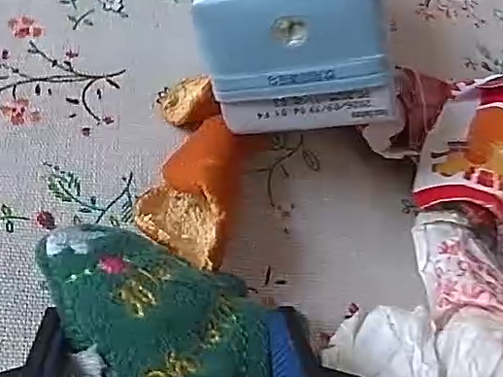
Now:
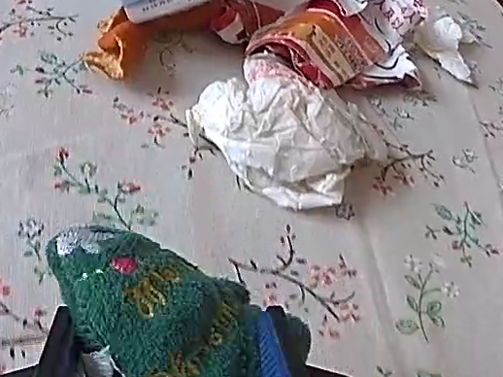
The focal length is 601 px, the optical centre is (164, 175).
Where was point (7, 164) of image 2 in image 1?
out of view
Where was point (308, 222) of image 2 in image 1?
out of view
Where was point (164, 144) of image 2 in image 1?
out of view
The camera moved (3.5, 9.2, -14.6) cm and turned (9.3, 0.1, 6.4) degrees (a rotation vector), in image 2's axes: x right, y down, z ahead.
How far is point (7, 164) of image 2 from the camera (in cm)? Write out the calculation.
In image 1: out of view, so can't triangulate
Depth ~ 24.4 cm
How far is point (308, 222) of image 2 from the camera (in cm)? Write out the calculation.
In image 1: out of view, so can't triangulate
Depth ~ 25.3 cm
